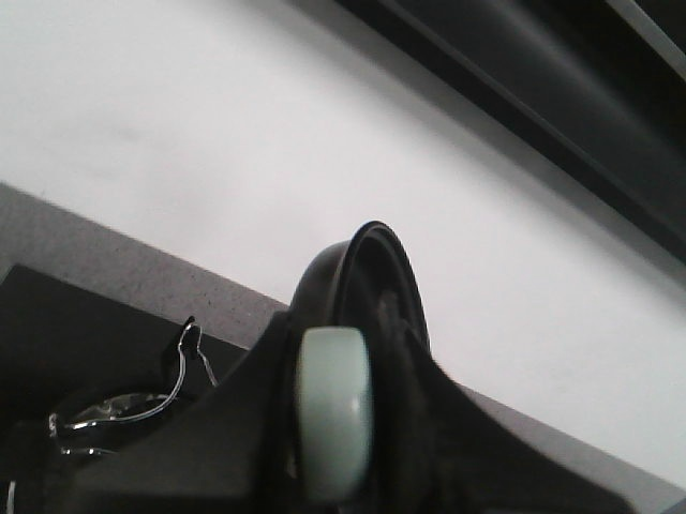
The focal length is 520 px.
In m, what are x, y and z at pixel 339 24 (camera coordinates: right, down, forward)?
(-0.004, -0.182, 0.459)

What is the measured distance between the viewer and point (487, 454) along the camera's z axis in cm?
6.9

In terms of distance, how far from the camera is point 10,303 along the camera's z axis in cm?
39.4

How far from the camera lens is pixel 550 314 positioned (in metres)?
0.691

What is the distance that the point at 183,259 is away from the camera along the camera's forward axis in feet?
1.853

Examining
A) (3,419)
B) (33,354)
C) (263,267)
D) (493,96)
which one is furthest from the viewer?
(263,267)

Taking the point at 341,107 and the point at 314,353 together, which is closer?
the point at 314,353

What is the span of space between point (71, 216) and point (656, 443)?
3.141ft

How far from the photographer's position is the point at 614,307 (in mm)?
702

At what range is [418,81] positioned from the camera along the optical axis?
49.7 cm

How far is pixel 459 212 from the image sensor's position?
22.94 inches

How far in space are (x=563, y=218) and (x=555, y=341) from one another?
7.92 inches

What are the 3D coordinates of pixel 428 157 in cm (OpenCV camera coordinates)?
(8.7, -7.8, 54.0)

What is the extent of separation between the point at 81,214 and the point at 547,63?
0.454 meters

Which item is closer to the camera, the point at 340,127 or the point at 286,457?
the point at 286,457

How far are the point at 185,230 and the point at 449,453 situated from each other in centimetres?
51.2

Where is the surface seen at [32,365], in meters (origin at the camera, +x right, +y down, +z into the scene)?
(-0.216, 0.092, 0.367)

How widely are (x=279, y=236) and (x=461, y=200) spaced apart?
0.202 m

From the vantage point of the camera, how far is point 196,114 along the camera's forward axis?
0.482m

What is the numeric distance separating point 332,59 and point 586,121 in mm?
238

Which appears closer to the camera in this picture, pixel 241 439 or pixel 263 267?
pixel 241 439

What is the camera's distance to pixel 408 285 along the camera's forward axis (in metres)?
0.322

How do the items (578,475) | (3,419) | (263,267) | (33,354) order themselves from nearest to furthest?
(578,475) → (3,419) → (33,354) → (263,267)
